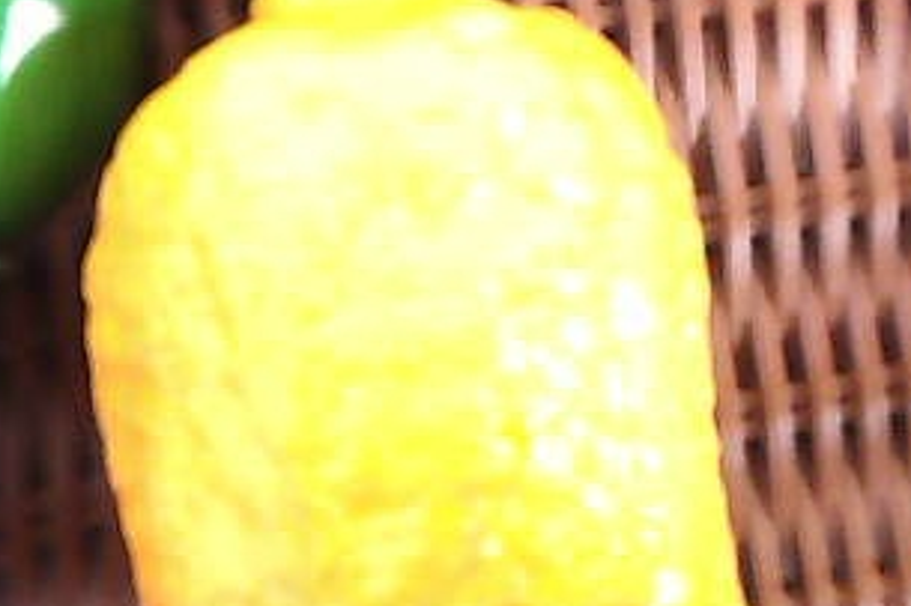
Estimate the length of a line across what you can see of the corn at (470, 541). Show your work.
True size ≈ 4.1 cm
Edge pixels: (139, 584), (726, 508)
Size in the image = √((726 − 139)² + (584 − 508)²) = 592 px
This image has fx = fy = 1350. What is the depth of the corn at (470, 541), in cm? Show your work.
Depth = focal length × true size / size in the image = 1350 × 4.1 / 592 = 9.3 cm
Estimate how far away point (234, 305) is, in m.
0.09
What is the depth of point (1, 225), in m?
0.12
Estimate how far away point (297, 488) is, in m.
0.09
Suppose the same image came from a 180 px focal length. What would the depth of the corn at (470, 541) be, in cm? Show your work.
Depth = focal length × true size / size in the image = 180 × 4.1 / 592 = 1.2 cm
